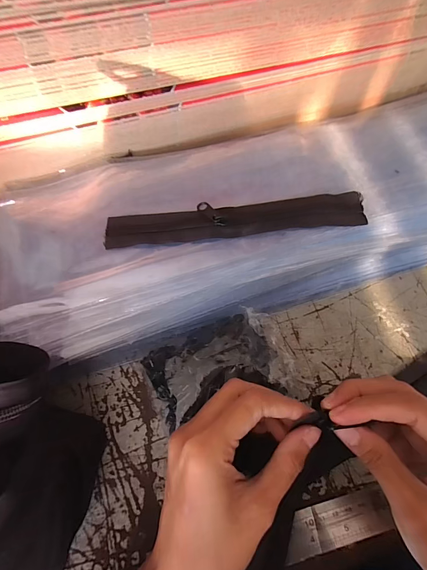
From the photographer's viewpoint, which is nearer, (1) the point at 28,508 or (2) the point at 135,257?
(1) the point at 28,508

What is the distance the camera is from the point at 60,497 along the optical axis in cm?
16.4

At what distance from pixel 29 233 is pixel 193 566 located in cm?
25.2

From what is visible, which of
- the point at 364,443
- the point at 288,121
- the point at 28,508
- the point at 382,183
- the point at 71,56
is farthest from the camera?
the point at 288,121

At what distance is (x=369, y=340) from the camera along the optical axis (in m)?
0.270

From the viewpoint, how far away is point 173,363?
0.235 metres

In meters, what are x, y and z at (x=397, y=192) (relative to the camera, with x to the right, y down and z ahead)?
(0.160, -0.080, 0.269)

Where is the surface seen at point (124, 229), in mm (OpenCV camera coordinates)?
(-72, -45, 251)

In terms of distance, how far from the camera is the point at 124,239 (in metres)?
0.248

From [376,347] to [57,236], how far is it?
28.5 cm

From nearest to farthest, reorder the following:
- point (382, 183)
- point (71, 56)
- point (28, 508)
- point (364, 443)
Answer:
point (28, 508) < point (364, 443) < point (71, 56) < point (382, 183)

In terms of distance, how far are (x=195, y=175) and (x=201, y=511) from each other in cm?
24.2

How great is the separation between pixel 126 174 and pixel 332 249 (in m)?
0.191

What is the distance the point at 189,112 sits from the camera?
28.4 centimetres

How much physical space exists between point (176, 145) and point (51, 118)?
0.364 ft

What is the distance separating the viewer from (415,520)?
5.89 inches

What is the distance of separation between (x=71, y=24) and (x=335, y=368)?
327mm

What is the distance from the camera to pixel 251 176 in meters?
0.276

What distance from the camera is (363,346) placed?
26.8cm

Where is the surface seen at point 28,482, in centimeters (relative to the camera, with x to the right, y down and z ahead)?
(-8.9, 9.5, 14.9)

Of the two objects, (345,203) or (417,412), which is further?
(345,203)

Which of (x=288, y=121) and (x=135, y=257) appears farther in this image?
(x=288, y=121)

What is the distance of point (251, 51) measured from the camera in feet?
0.859
